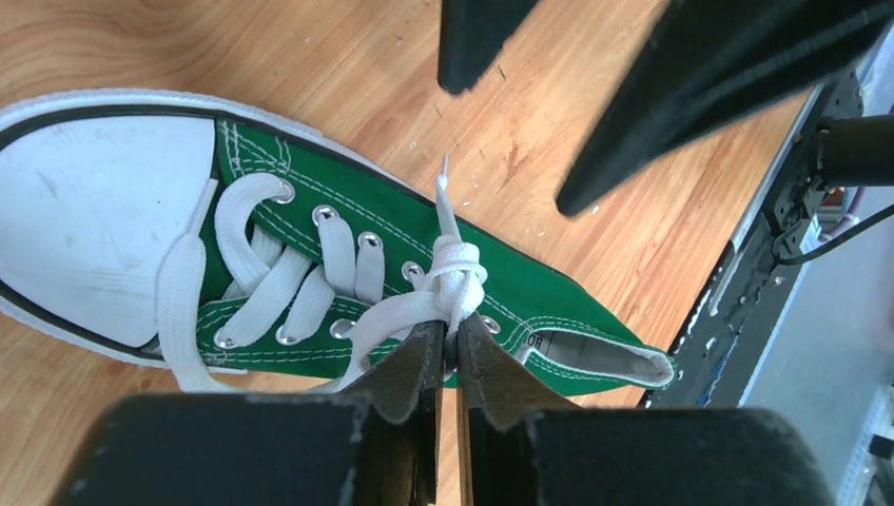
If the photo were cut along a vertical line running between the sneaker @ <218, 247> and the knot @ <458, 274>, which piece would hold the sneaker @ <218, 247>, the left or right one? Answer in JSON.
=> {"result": "left"}
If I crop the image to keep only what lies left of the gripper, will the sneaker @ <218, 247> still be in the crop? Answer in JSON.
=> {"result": "yes"}
